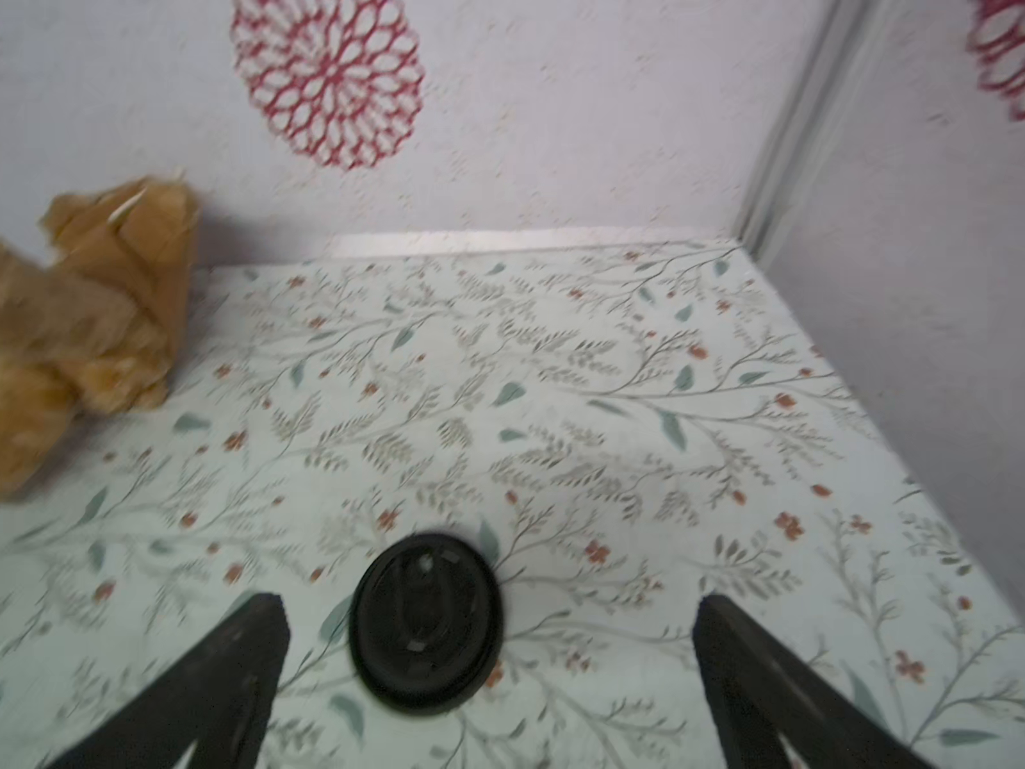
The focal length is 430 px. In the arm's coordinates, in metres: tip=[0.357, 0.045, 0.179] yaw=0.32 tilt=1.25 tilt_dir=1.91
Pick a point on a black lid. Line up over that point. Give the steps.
Black lid: at (425, 610)
Spot straight below the gripper: (509, 743)
Gap right in the image ≈ -0.046 m
Gap up in the image ≈ 0.054 m
Image right, in the arm's axes = (cos(yaw), sin(yaw)) = (cos(0.32), sin(0.32)) = (0.949, 0.315)
Image up, in the arm's axes = (-sin(yaw), cos(yaw)) = (-0.315, 0.949)
Move = gap right × image right + gap up × image up = -0.046 × (0.949, 0.315) + 0.054 × (-0.315, 0.949) = (-0.061, 0.037) m
Target = tip + move = (0.357, 0.045) + (-0.061, 0.037) = (0.296, 0.082) m
Distance to move = √((-0.061)² + 0.037²) = 0.071 m
Lined up already (within 0.02 m)? 0.071 ≥ 0.02, so no
